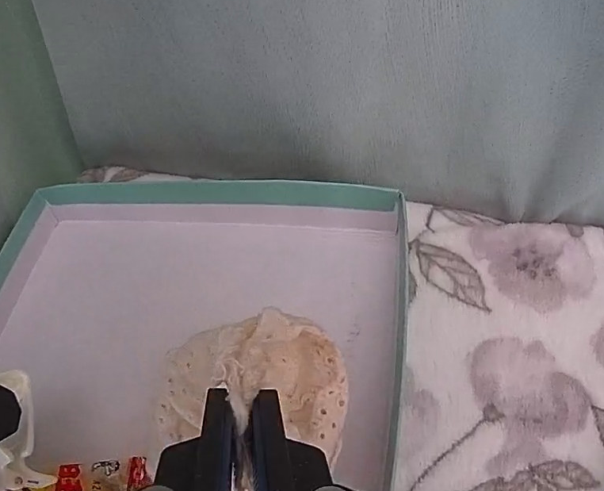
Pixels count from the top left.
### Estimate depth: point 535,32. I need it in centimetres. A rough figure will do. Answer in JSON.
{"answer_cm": 18}

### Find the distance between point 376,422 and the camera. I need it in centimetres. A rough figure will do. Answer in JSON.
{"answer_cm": 20}

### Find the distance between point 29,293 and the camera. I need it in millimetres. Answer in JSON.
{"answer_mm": 267}

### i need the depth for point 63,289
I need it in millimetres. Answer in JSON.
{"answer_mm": 267}

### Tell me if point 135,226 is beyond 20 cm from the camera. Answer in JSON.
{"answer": true}

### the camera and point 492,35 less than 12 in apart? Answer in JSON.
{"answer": true}

